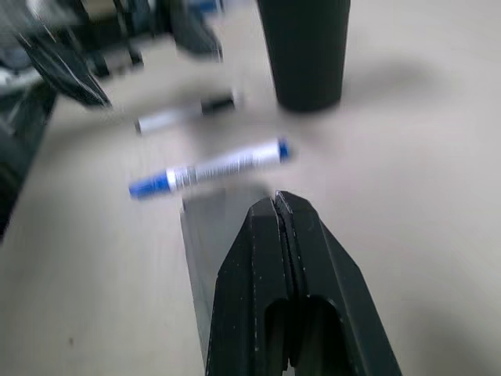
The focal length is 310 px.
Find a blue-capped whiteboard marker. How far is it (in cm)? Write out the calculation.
Position in the image: (272, 153)
Endpoints: (130, 191), (289, 149)
Apparent span = √((289 − 130)² + (191 − 149)²) = 164 px
True span ≈ 12.3 cm
Depth = focal length × true span / apparent span = 310 × 12.3 / 164 = 23.2 cm
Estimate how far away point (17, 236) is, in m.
0.225
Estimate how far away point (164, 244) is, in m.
0.198
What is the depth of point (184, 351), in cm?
14.7
